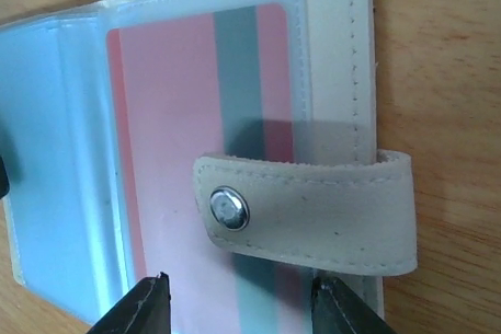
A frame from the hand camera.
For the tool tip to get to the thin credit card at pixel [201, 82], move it 1cm left, 4cm up and 2cm forward.
